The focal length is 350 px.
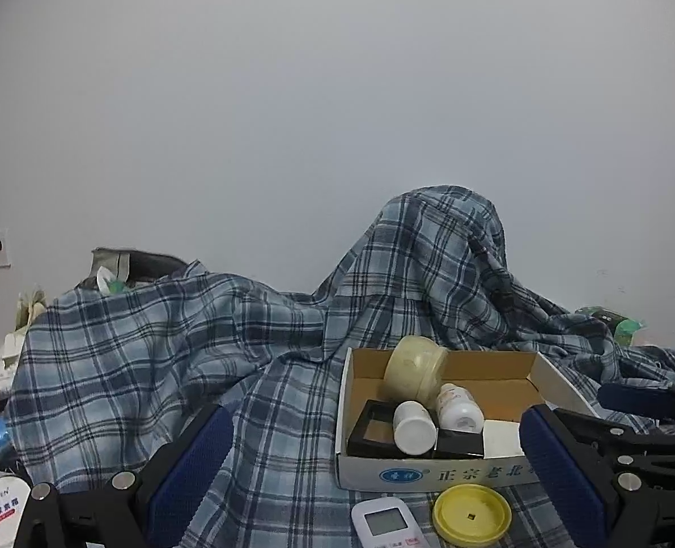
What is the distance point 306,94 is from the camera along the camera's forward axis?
0.510 m

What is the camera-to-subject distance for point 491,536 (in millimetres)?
166

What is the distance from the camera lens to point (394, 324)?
16.55 inches

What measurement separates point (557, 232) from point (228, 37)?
2.280ft

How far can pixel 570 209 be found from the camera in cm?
54.9

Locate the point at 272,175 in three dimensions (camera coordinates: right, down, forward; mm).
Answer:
(-106, -158, 541)

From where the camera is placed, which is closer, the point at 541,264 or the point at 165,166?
the point at 165,166

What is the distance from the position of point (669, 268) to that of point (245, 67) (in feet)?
3.382

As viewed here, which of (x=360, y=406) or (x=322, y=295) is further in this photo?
(x=322, y=295)

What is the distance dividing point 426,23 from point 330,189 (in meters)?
0.345

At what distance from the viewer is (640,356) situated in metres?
0.386

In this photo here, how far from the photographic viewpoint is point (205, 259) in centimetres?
56.9

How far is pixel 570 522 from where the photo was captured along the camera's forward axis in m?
0.052

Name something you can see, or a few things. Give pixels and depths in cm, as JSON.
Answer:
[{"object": "yellow lid", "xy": [470, 508], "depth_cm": 19.6}, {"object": "cream round jar", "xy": [414, 371], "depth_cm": 31.4}, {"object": "plaid cloth", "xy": [161, 354], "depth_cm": 33.4}, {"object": "cardboard box", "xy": [436, 475], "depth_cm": 21.6}]

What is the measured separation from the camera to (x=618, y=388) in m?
0.162

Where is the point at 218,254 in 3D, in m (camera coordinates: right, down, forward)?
(-0.202, -0.035, 0.568)

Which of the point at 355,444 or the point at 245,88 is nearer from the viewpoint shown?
the point at 355,444

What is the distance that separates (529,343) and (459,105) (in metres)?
0.398
